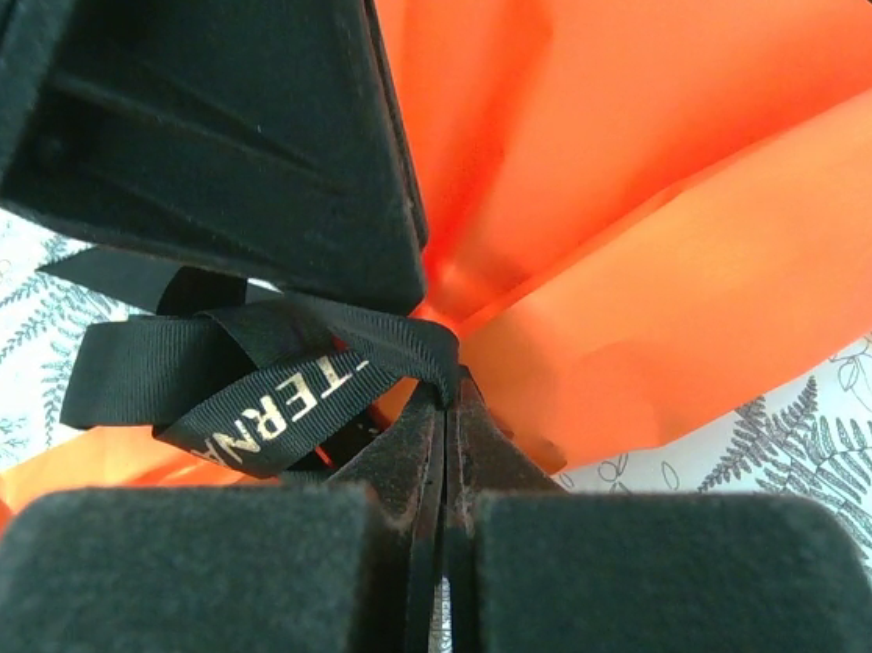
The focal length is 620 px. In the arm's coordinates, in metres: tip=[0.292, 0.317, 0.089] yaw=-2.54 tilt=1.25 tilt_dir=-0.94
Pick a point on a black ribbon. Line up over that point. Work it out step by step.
Black ribbon: pixel (250, 385)
Going straight down, the gripper lands at: (449, 392)
Gap right in the image ≈ -0.045 m
Gap up in the image ≈ 0.000 m
Image right, in the arm's axes = (cos(yaw), sin(yaw)) = (cos(-2.54), sin(-2.54)) = (-0.824, -0.566)
Image up, in the arm's axes = (-sin(yaw), cos(yaw)) = (0.566, -0.824)
Move = gap right × image right + gap up × image up = -0.045 × (-0.824, -0.566) + 0.000 × (0.566, -0.824) = (0.037, 0.025) m
Target = tip + move = (0.292, 0.317) + (0.037, 0.025) = (0.329, 0.342) m
Distance to move = √(0.037² + 0.025²) = 0.045 m
Already lined up (within 0.02 m)? 0.045 ≥ 0.02, so no
